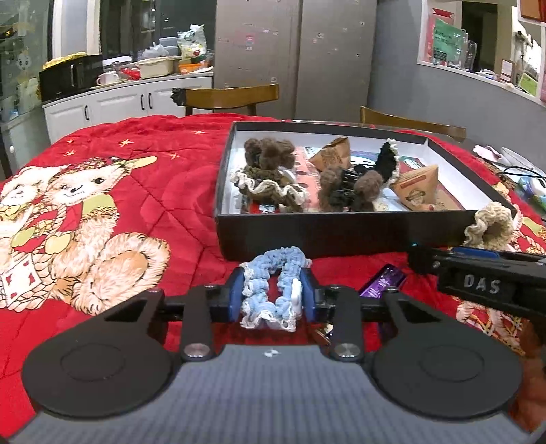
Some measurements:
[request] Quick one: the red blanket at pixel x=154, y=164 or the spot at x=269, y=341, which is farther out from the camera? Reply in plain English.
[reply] Of the spot at x=269, y=341 and the red blanket at pixel x=154, y=164, the more distant from the viewpoint is the red blanket at pixel x=154, y=164.
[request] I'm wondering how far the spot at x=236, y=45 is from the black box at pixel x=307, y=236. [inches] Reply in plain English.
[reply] In the real scene, the black box at pixel x=307, y=236 and the spot at x=236, y=45 are separated by 51.7 inches, point to point.
